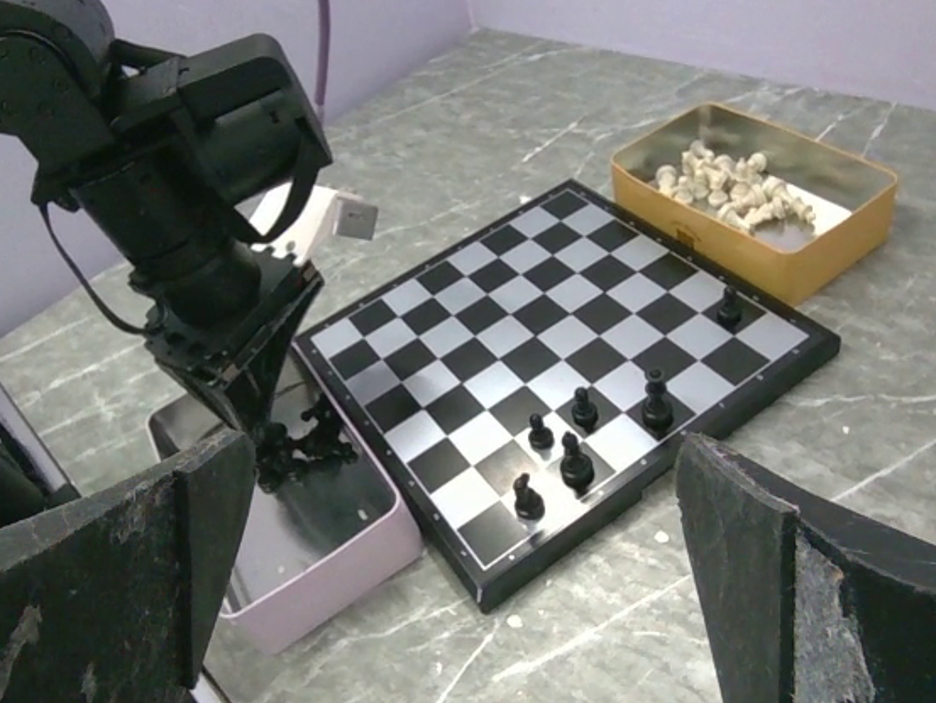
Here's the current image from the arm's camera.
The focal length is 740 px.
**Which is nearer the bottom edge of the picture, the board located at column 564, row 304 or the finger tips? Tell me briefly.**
The finger tips are closer to the bottom edge than the board located at column 564, row 304.

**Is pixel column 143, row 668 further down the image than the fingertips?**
Yes.

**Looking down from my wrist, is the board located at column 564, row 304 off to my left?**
No

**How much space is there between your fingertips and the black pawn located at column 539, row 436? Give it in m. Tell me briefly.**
roughly 0.308 metres

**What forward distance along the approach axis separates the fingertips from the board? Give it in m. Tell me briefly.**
Around 0.298 metres forward.

